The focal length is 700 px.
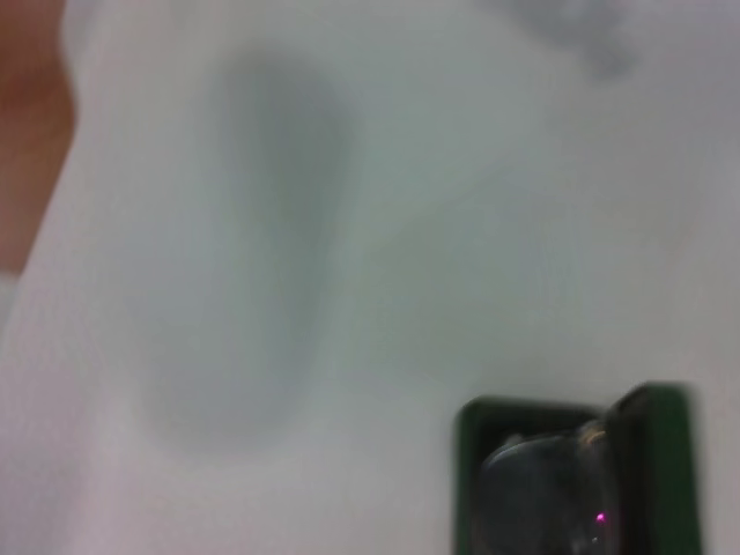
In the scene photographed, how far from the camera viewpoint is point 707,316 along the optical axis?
1.062ft

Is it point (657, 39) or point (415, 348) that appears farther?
point (657, 39)

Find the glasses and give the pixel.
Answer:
(534, 487)

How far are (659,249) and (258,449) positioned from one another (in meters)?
0.205

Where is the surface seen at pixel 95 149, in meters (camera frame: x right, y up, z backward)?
(-0.121, 0.056, -0.303)

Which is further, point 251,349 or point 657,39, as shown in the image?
point 657,39

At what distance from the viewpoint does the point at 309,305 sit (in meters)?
0.301

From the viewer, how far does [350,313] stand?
0.303 metres

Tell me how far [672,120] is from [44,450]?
32.6cm

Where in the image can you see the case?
(665, 464)

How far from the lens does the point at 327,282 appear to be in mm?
305

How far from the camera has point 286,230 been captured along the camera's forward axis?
308mm

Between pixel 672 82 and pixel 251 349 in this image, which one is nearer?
pixel 251 349

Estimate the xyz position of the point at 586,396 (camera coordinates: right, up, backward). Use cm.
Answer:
(9.1, -5.1, -30.7)

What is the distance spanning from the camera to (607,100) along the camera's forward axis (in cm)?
35.6

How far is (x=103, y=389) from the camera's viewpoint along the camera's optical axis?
277mm

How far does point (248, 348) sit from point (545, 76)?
0.649 feet

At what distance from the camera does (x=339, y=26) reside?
0.339 meters

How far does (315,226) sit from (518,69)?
13.2 cm
